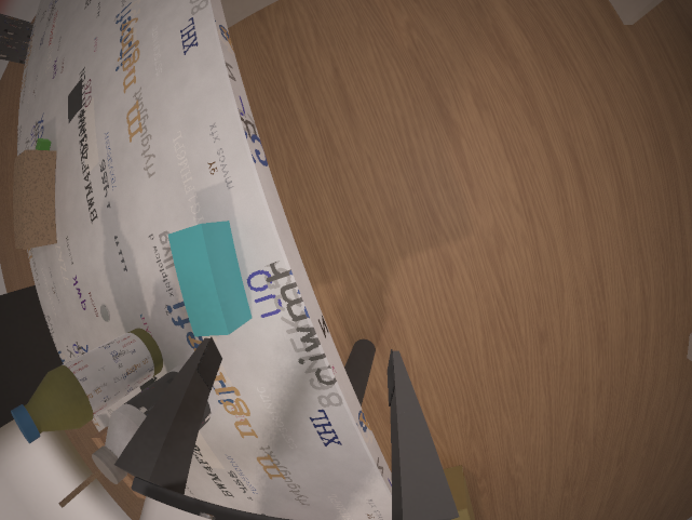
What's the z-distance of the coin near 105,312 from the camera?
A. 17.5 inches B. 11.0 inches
B. 11.0 inches
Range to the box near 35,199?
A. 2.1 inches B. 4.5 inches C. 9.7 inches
C. 9.7 inches
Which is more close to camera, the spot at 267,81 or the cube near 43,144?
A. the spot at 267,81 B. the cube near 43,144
B. the cube near 43,144
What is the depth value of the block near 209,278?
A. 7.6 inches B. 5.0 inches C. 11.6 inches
A. 7.6 inches
